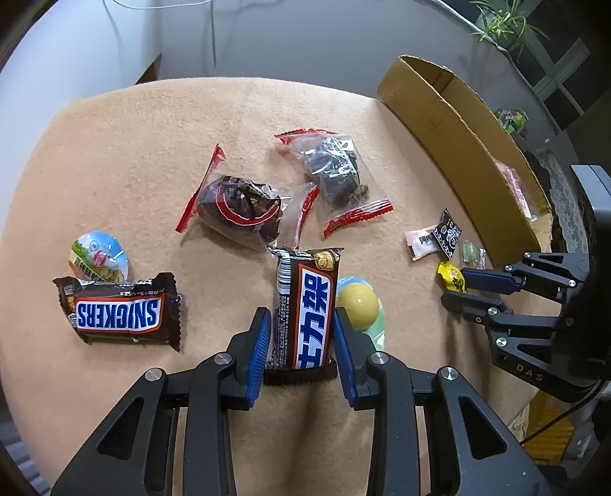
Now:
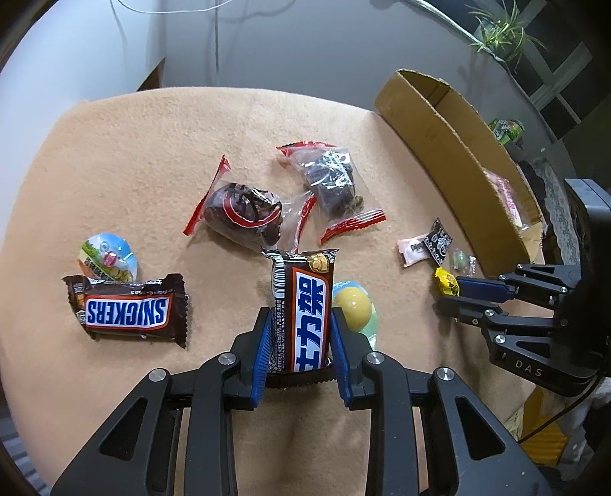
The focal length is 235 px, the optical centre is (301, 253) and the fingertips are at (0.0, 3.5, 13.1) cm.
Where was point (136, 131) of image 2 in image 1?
[129, 125]
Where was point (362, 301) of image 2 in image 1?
[369, 298]
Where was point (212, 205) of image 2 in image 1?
[205, 200]
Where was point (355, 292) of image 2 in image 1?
[361, 289]
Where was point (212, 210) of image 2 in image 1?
[205, 206]
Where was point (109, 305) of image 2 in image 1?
[99, 307]
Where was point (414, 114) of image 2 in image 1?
[418, 101]
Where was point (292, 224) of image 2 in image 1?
[292, 218]
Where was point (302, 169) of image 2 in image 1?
[302, 157]
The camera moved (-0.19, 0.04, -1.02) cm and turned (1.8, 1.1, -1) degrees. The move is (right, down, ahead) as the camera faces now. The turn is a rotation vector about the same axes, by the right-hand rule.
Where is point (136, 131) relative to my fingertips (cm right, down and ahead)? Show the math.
Same point in image 1: (129, 125)
Lens distortion: too large to triangulate
Estimated depth ≈ 14.5 cm
Right of the camera ≈ -14.2 cm
Down from the camera ≈ -10.6 cm
From the fingertips = (right, down, depth) − fingertips = (-14.2, -10.6, 14.5) − (0.0, 3.5, 13.1) = (-14.2, -14.1, 1.4) cm
Between the fingers? no
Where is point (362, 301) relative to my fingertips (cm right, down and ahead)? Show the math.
Same point in image 1: (369, 298)
Lens distortion: small
Without the rotation = (369, 298) rotated by (-1.8, -1.1, 1) degrees = (364, 307)
Disparity in y = 307 − 301 = 6 px, too small to triangulate
Estimated depth ≈ 13.5 cm
Right of the camera ≈ 3.7 cm
Down from the camera ≈ 2.9 cm
From the fingertips = (right, down, depth) − fingertips = (3.7, 2.9, 13.5) − (0.0, 3.5, 13.1) = (3.7, -0.6, 0.4) cm
Between the fingers? maybe
